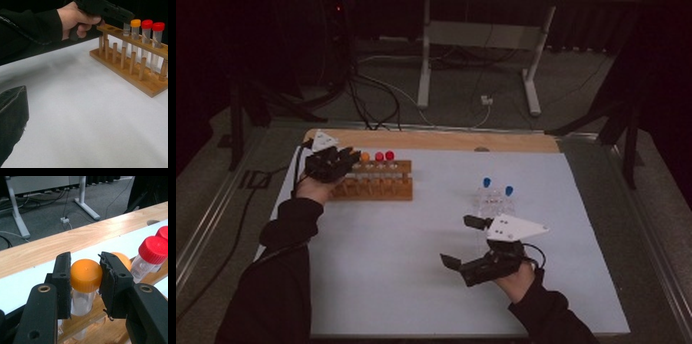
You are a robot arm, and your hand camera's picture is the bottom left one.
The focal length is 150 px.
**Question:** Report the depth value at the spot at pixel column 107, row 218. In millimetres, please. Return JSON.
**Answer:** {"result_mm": 1605}

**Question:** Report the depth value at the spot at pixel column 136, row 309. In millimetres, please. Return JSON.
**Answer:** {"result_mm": 65}

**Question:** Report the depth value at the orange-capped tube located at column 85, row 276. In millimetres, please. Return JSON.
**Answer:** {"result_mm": 89}

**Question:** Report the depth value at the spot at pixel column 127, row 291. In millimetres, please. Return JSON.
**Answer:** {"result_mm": 76}

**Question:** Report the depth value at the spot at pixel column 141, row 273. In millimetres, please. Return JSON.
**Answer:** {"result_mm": 134}

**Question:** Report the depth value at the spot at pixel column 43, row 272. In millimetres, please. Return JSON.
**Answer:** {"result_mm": 255}

